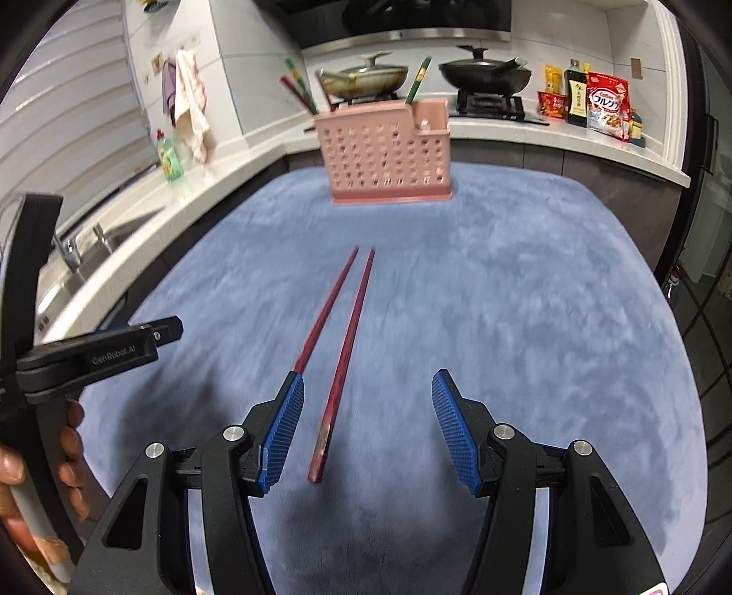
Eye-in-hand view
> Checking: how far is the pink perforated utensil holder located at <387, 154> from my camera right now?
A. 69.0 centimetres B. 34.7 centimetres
B
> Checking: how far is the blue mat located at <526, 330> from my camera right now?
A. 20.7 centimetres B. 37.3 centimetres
A
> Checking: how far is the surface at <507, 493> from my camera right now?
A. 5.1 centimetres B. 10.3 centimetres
A
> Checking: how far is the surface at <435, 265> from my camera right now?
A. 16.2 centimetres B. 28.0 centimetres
B
